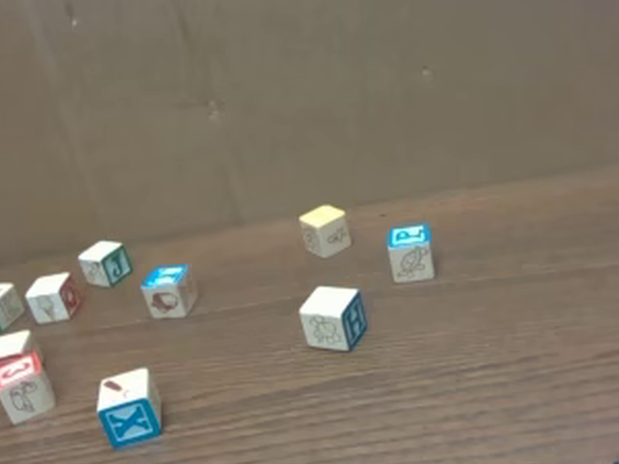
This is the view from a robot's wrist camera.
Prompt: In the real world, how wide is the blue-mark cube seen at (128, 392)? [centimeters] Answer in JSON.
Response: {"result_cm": 3.6}

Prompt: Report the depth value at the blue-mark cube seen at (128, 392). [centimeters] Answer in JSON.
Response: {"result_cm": 39.7}

